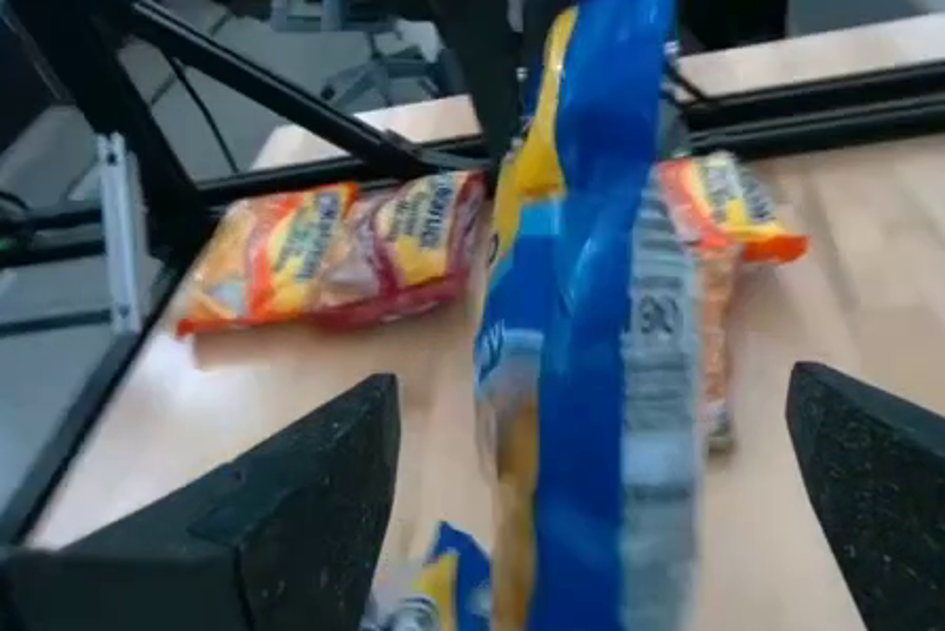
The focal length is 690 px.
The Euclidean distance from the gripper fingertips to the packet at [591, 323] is 2 cm.
